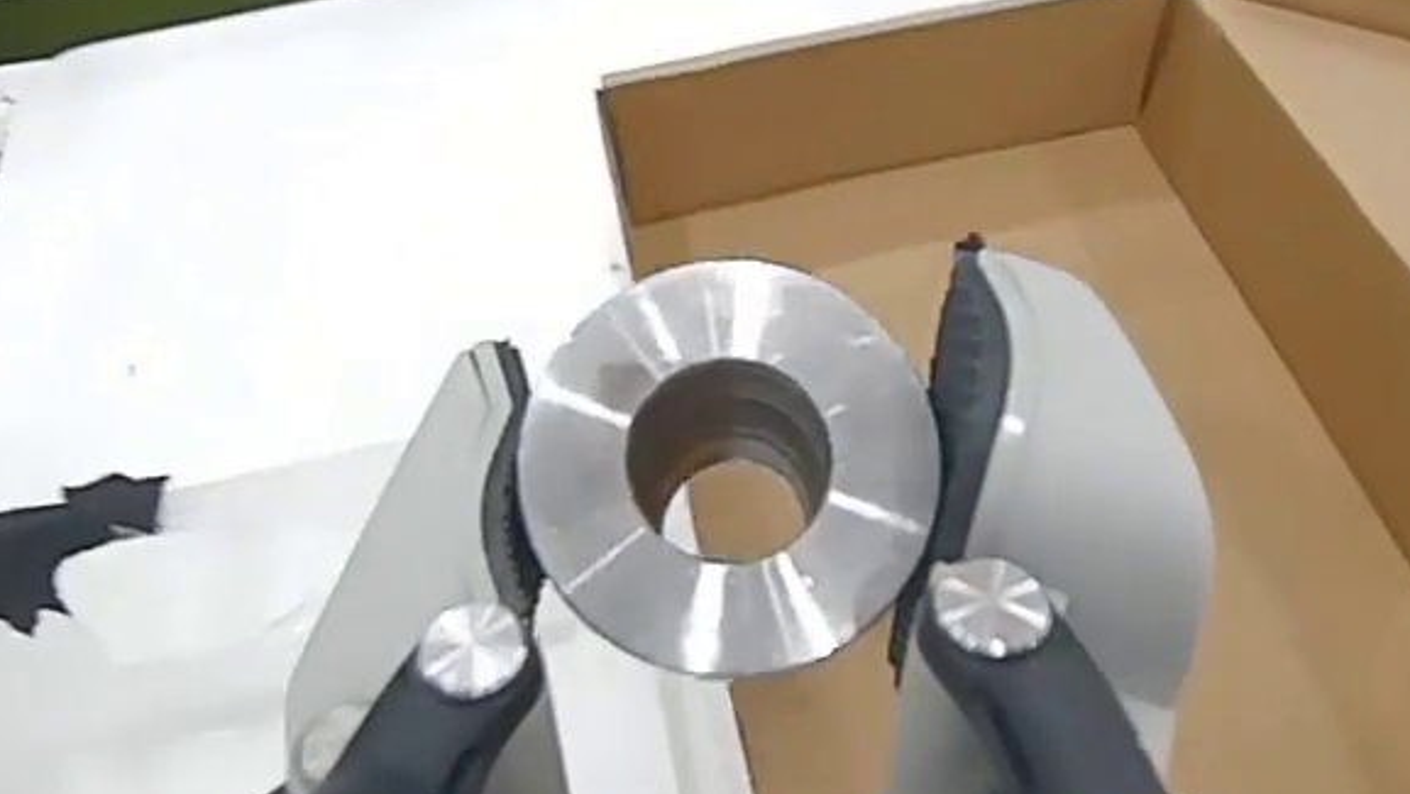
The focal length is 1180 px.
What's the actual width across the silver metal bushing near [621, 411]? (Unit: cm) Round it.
4 centimetres
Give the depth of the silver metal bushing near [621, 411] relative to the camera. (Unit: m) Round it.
0.11 metres
